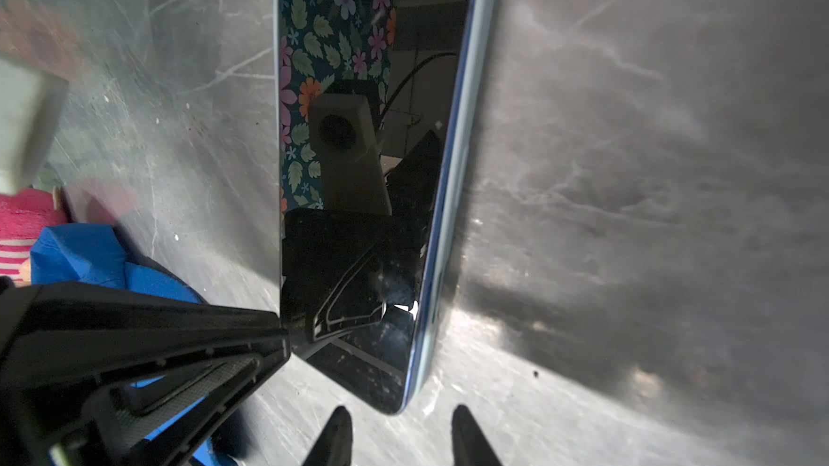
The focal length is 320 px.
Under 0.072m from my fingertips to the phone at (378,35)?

no

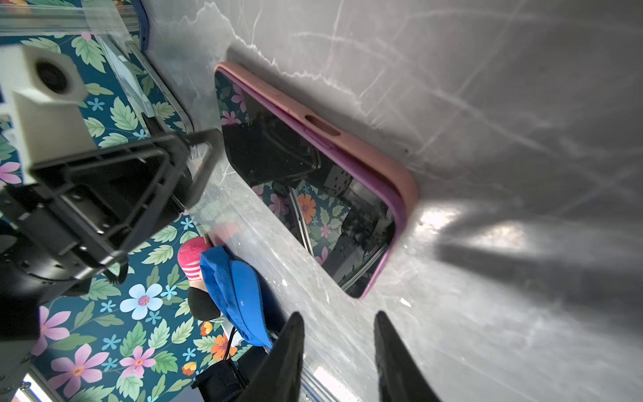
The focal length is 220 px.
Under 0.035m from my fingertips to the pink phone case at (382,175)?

no

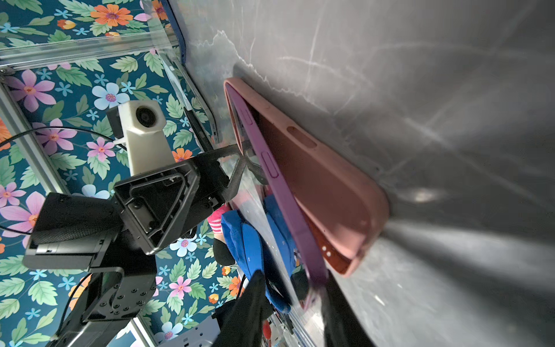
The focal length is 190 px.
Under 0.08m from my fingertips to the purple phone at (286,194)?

yes

